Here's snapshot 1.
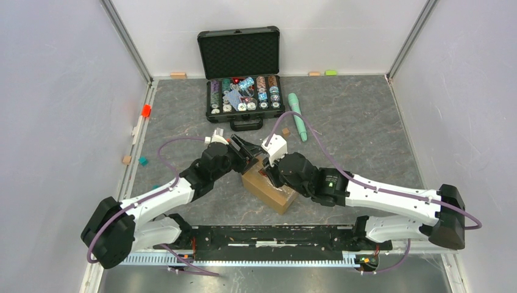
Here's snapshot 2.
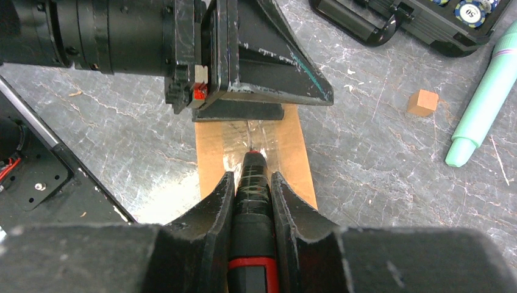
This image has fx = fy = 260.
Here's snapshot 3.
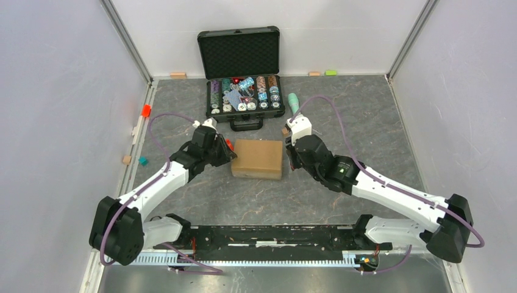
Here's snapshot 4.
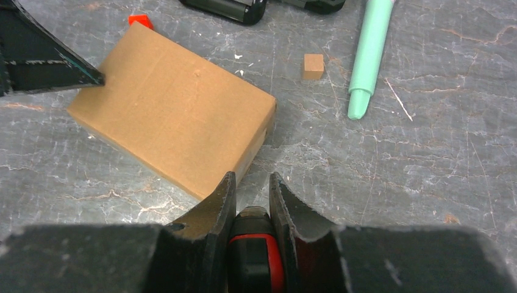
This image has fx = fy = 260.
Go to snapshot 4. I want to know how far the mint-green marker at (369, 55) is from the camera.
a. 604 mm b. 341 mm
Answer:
b
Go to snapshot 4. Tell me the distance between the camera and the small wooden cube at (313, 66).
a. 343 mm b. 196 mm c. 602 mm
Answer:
a
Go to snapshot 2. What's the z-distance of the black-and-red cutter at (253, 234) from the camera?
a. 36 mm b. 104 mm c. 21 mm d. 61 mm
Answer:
b
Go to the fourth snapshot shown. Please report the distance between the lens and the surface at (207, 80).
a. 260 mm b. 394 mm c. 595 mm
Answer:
a
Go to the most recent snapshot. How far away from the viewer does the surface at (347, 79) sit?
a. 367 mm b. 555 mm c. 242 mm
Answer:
a
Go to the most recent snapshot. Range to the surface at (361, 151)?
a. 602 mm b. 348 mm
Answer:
b
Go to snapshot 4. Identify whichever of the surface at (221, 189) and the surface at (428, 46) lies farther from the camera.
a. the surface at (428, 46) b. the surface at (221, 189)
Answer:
a
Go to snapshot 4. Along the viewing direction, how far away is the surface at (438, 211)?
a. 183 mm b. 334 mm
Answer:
b
